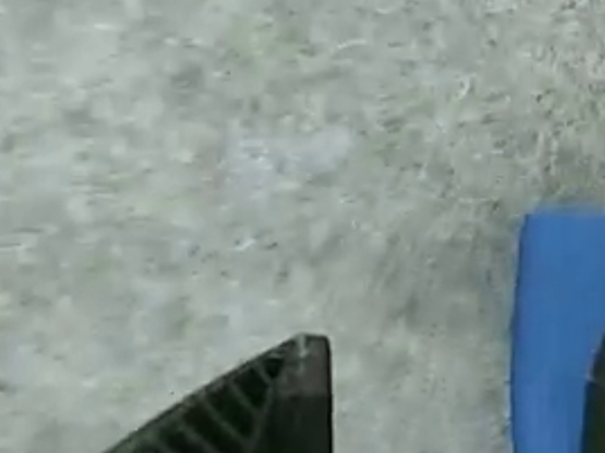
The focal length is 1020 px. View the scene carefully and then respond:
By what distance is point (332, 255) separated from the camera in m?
0.167

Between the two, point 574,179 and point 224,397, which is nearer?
point 224,397

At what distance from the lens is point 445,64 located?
6.54 inches

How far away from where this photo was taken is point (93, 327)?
165mm

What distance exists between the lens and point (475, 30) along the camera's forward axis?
0.545ft

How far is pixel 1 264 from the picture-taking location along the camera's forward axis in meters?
0.163

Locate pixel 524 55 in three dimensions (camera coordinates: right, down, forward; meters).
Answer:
(0.037, -0.028, 0.167)

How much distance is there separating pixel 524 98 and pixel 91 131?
0.230ft

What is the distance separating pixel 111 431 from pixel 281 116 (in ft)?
0.185

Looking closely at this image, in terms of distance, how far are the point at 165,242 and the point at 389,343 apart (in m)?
0.040

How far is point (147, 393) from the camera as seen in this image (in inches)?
6.53

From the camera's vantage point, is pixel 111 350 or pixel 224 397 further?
pixel 111 350

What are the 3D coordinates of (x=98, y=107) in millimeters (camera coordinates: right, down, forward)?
(-32, -19, 163)

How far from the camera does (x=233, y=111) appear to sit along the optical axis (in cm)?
16.4

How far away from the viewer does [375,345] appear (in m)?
0.168

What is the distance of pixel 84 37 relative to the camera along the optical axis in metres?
0.162

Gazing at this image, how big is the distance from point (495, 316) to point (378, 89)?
0.042 metres

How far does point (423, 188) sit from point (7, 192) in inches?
2.57

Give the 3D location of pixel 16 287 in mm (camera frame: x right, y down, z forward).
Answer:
(-44, 9, 163)

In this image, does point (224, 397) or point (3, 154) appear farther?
point (3, 154)
